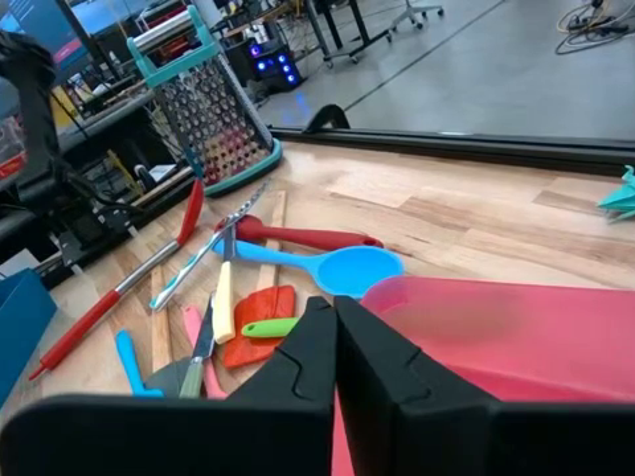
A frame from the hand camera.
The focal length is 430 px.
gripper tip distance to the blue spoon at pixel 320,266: 10.8 inches
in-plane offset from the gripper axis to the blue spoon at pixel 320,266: right by 0.5 inches, down by 4.0 inches
